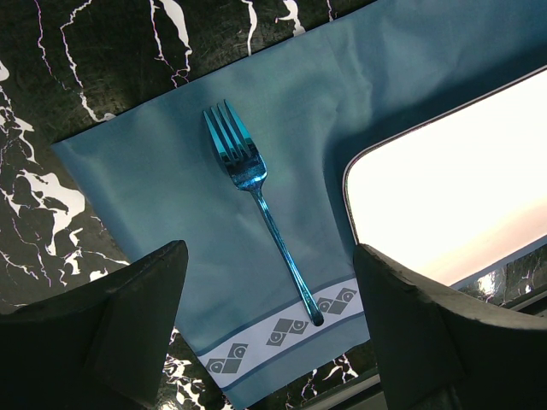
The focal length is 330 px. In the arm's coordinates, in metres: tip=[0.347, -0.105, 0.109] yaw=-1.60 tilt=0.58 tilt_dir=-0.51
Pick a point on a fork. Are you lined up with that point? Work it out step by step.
Fork: at (244, 162)
Spot straight below the gripper: (232, 188)
Offset right in the image ≈ 0.005 m
Offset up in the image ≈ 0.022 m
Image right, in the arm's axes = (cos(yaw), sin(yaw)) = (cos(-1.60), sin(-1.60)) = (-0.029, -1.000)
Image up, in the arm's axes = (-sin(yaw), cos(yaw)) = (1.000, -0.029)
Move = offset right × image right + offset up × image up = 0.005 × (-0.029, -1.000) + 0.022 × (1.000, -0.029) = (0.022, -0.006) m
Target = tip + move = (0.347, -0.105) + (0.022, -0.006) = (0.369, -0.111) m
Length of the move = √(0.022² + (-0.006)²) = 0.023 m
Lined up (within 0.02 m)? 0.023 ≥ 0.02, so no
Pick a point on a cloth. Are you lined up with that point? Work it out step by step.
Cloth: at (318, 97)
Spot straight below the gripper: (232, 188)
Offset right in the image ≈ 0.060 m
Offset up in the image ≈ 0.062 m
Image right, in the arm's axes = (cos(yaw), sin(yaw)) = (cos(-1.60), sin(-1.60)) = (-0.029, -1.000)
Image up, in the arm's axes = (-sin(yaw), cos(yaw)) = (1.000, -0.029)
Move = offset right × image right + offset up × image up = 0.060 × (-0.029, -1.000) + 0.062 × (1.000, -0.029) = (0.060, -0.062) m
Target = tip + move = (0.347, -0.105) + (0.060, -0.062) = (0.407, -0.167) m
Length of the move = √(0.060² + (-0.062)²) = 0.086 m
Lined up (within 0.02 m)? 0.086 ≥ 0.02, so no
